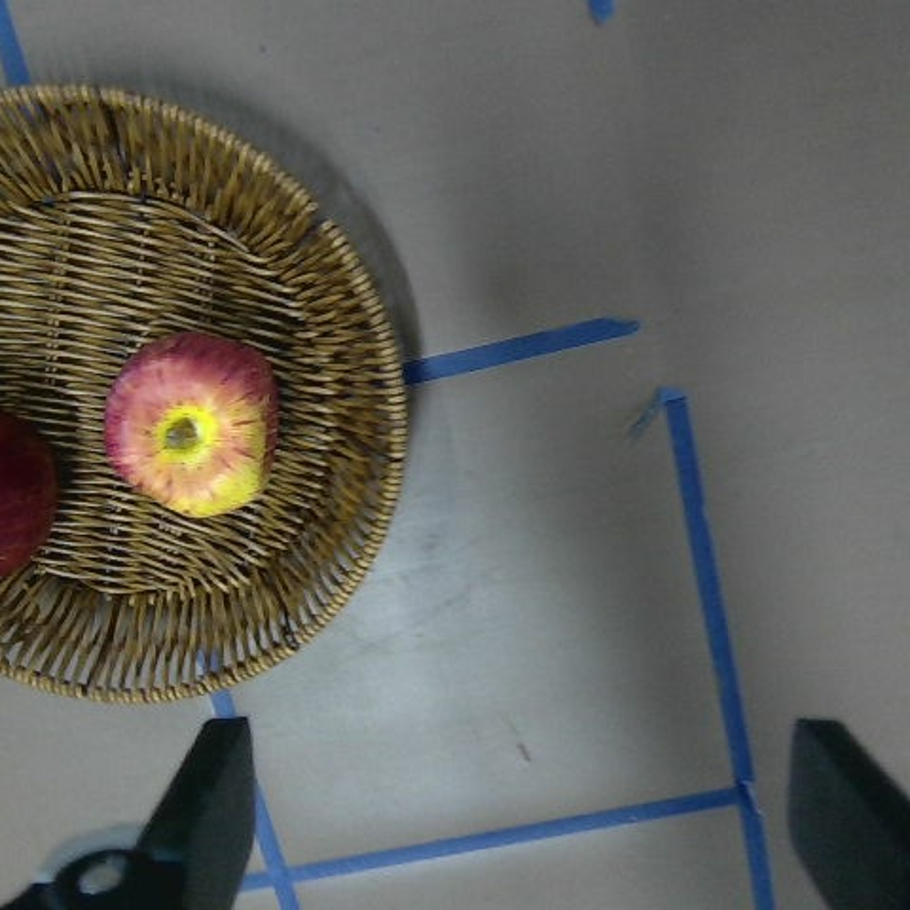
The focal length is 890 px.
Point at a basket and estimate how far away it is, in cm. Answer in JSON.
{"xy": [35, 232], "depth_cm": 36.7}
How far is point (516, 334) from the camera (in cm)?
38.1
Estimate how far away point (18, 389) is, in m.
0.385
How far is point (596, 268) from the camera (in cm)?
37.3
